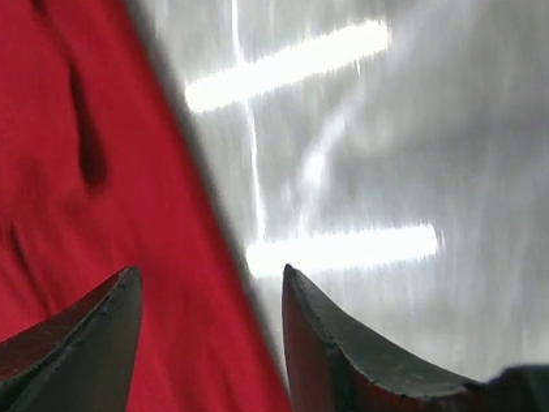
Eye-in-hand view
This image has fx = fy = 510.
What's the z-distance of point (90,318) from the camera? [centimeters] That's 10.0 centimeters.
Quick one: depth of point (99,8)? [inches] Maybe 8.2 inches.
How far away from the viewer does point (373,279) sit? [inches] Close to 8.3 inches.
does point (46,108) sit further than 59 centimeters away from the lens Nope.
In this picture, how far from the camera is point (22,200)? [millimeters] Roughly 270 millimeters.
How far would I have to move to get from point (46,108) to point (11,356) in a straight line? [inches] About 7.3 inches.
